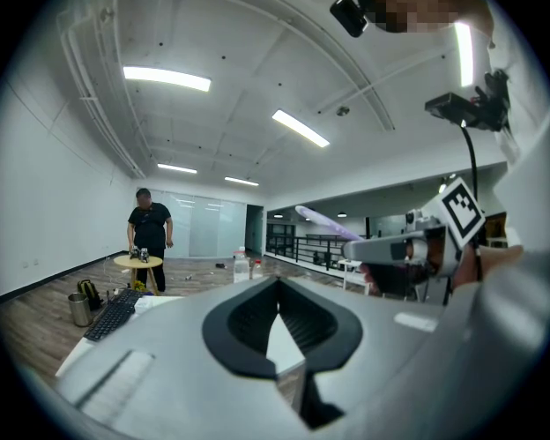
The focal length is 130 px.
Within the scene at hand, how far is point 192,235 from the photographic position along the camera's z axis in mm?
4360

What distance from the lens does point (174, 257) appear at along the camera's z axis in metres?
3.918

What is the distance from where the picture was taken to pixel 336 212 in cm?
641.3

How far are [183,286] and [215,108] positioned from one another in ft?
12.103

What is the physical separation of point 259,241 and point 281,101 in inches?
194.01

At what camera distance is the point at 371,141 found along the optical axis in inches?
94.65

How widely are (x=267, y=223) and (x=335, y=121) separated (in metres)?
4.416

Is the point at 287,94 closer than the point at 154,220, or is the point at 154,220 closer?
the point at 154,220

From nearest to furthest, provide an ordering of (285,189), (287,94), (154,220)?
(154,220), (287,94), (285,189)

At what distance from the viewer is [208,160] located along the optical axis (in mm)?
4223

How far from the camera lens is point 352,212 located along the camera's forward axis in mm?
6186

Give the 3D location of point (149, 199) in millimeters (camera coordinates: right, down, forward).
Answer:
(-1749, -263, 1418)

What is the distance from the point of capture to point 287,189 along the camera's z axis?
15.835 ft

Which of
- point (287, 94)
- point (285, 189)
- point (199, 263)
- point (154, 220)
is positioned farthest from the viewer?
point (285, 189)

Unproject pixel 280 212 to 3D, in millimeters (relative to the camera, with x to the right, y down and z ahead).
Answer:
(247, -343, 5679)

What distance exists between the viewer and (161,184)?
380.3 cm

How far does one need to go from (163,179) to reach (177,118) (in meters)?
2.590

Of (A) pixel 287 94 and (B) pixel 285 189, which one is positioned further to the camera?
(B) pixel 285 189

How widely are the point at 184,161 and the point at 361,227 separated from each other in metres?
9.216

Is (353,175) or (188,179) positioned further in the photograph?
(188,179)

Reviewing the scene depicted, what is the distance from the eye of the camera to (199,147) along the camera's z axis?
3.585 metres

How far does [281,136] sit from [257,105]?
44.53 inches

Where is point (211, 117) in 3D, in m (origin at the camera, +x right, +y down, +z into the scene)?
(-1.477, -2.390, 2.437)
